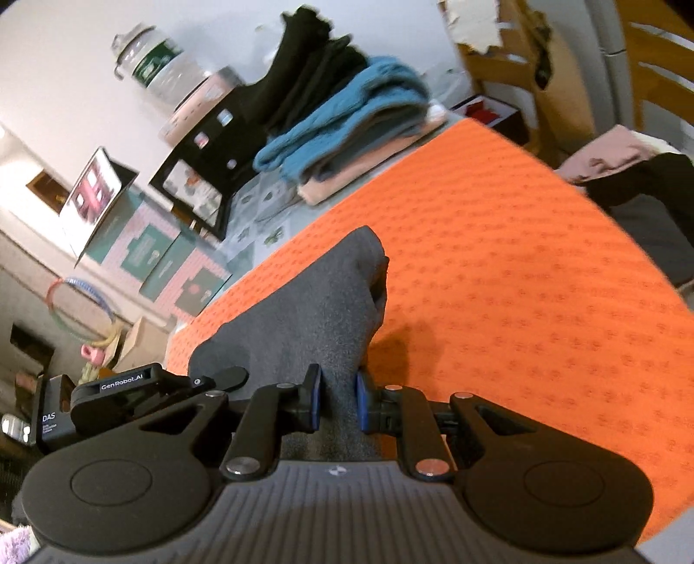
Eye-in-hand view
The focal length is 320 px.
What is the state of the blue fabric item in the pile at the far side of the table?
Folded and stacked
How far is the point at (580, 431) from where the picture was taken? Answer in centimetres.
18 centimetres
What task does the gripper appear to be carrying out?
It appears to be handling a dark grey piece of fabric, possibly in order to fold it.
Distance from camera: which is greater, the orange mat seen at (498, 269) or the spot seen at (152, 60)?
the spot seen at (152, 60)
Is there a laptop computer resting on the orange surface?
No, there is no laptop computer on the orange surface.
